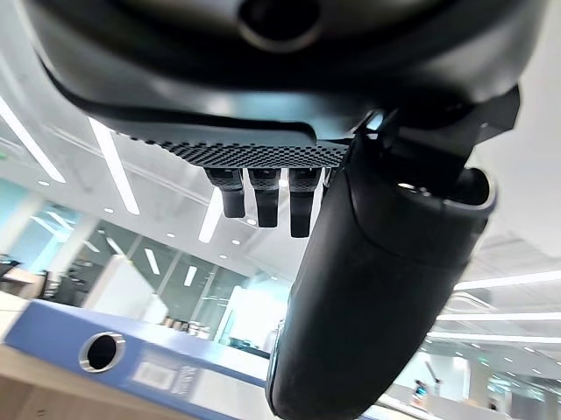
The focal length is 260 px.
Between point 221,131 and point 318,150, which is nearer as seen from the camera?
point 221,131

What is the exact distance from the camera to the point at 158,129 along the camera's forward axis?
6.1 cm

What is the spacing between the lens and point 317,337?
2.75 inches

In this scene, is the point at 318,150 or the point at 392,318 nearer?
the point at 392,318

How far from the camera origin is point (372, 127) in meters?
0.058

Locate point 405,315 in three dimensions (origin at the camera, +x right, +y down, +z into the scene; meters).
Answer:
(0.027, 0.023, 0.063)

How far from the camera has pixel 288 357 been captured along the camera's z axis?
0.079 metres

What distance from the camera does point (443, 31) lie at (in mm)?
42

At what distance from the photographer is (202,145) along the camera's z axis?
0.075 meters

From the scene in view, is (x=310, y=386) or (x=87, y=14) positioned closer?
(x=87, y=14)

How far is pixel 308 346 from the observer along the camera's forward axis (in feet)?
0.237

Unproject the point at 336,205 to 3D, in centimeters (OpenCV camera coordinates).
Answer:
(1.0, -0.3, 6.2)

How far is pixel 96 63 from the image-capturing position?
0.150ft

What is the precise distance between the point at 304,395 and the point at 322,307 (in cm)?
3.4

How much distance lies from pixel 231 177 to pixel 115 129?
2.91 inches

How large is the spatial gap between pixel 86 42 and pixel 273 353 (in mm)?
97

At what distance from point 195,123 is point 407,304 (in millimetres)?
63

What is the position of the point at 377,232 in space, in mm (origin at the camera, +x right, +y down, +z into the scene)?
(18, 3, 55)

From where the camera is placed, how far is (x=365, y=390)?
0.072m

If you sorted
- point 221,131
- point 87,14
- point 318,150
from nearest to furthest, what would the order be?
point 87,14
point 221,131
point 318,150

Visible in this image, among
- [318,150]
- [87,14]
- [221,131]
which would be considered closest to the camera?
[87,14]

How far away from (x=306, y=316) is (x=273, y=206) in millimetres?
121

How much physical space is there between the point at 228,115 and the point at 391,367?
0.071 meters
